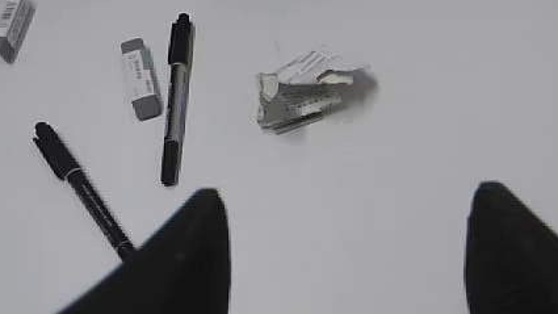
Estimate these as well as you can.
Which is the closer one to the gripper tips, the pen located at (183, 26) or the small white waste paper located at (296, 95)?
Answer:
The small white waste paper is nearer.
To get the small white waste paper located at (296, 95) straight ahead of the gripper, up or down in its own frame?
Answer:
You'd move down.
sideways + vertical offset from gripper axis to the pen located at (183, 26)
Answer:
Go 111 mm left and 69 mm down.
